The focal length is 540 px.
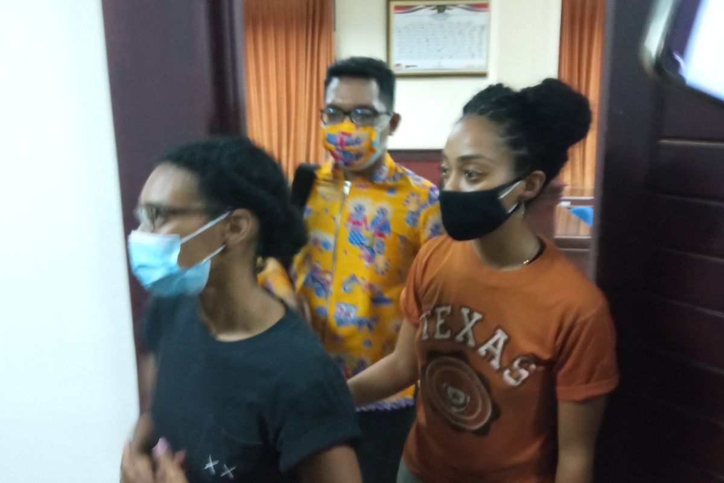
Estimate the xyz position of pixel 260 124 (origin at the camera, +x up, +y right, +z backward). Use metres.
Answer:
(0.88, -0.76, -4.09)

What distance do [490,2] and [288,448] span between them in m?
3.55

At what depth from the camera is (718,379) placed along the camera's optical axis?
84cm

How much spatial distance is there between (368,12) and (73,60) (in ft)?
9.82

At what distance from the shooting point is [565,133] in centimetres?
90

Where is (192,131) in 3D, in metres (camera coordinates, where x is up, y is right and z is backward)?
(0.20, -0.31, -1.00)

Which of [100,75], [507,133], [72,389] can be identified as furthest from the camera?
[72,389]

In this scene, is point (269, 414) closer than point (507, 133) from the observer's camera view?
Yes

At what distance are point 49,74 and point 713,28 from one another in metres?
1.15

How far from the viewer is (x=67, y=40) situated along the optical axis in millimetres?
1075

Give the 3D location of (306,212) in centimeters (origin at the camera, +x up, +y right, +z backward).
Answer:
(7, -12, -121)

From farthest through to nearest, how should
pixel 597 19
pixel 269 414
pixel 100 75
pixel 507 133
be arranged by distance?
pixel 597 19 > pixel 100 75 > pixel 507 133 > pixel 269 414

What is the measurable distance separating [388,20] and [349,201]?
2870mm

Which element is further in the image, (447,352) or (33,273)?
(33,273)

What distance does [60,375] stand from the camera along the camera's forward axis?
50.3 inches

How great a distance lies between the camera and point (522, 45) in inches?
143

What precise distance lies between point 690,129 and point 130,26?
3.18 ft

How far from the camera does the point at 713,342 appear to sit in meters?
0.84

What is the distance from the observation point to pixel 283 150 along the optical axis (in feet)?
13.5

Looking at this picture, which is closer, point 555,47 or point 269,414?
point 269,414

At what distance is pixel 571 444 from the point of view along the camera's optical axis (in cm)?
80

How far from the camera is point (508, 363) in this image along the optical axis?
846 millimetres

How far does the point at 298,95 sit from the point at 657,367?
3.46 meters
